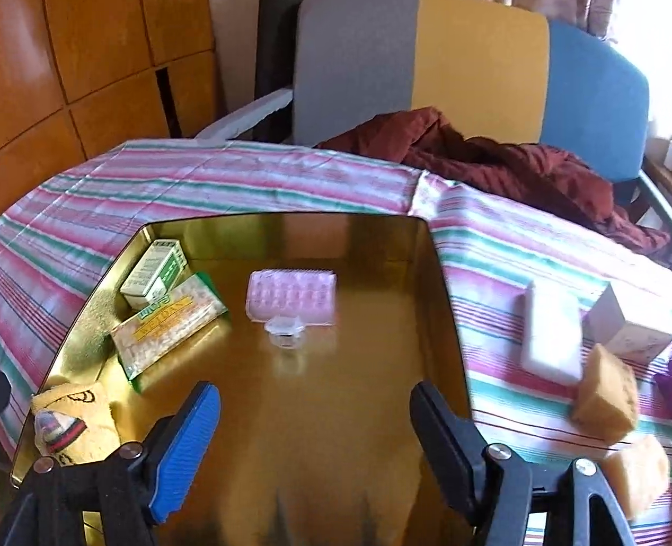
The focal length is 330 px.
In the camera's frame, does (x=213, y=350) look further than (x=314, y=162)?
No

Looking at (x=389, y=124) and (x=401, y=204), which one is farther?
(x=389, y=124)

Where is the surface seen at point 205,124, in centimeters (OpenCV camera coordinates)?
(-54.6, -64.8, 121.8)

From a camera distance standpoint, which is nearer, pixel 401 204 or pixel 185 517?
pixel 185 517

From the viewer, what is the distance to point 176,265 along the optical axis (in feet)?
0.961

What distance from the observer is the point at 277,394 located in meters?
0.214

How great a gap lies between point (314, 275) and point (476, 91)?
31.76 inches

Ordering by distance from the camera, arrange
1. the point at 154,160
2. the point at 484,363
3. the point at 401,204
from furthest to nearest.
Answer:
1. the point at 154,160
2. the point at 401,204
3. the point at 484,363

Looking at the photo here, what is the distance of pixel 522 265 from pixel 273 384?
0.276 m

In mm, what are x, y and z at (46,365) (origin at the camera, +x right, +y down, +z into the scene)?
(-283, 85, 216)

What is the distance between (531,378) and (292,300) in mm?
199

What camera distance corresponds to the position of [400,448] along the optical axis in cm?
18.4

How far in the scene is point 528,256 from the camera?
1.052 ft

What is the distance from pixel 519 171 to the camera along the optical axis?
46.7cm

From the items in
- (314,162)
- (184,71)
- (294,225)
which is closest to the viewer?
(294,225)

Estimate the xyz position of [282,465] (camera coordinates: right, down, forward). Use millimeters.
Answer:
(-32, 120, 177)

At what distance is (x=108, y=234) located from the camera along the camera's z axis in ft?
1.217

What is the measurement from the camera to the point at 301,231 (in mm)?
290

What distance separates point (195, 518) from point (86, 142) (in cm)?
104.7

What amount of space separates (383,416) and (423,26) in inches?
37.28

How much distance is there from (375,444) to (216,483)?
0.107 m

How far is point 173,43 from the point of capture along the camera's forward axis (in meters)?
0.891

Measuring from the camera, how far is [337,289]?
283mm
